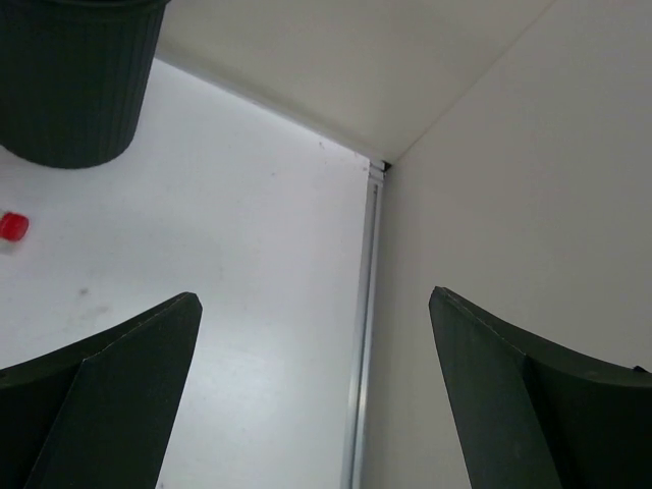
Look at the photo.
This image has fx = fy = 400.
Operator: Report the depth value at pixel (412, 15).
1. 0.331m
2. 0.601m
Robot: 2.
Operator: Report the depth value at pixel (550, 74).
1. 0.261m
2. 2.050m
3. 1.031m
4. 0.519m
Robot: 4.
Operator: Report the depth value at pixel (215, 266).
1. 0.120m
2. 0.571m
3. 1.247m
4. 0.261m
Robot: 2.
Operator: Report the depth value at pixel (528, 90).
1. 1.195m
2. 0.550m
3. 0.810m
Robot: 2.
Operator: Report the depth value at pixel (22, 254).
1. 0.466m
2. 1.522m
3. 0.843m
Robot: 1.
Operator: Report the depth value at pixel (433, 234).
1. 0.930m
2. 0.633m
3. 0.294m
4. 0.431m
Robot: 2.
